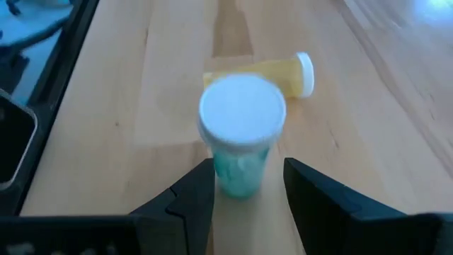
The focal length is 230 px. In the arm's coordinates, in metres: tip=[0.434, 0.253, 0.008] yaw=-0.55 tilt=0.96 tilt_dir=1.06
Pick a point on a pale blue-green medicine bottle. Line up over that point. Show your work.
Pale blue-green medicine bottle: pixel (243, 105)
Where the gripper would land: (253, 166)
Gap right in the picture ≈ -0.004 m
Gap up in the picture ≈ -0.003 m
Picture right, in the arm's axes = (cos(yaw), sin(yaw)) = (cos(-0.55), sin(-0.55)) = (0.853, -0.523)
Picture up, in the arm's axes = (-sin(yaw), cos(yaw)) = (0.523, 0.853)
Move = gap right * picture right + gap up * picture up = -0.004 * (0.853, -0.523) + (-0.003) * (0.523, 0.853) = (-0.005, 0.000) m
New position = tip + move = (0.434, 0.253) + (-0.005, 0.000) = (0.429, 0.253) m
Length of the move = sqrt((-0.005)^2 + 0.000^2) = 0.005 m
Lined up already (within 0.02 m)? 0.005 < 0.02, so yes
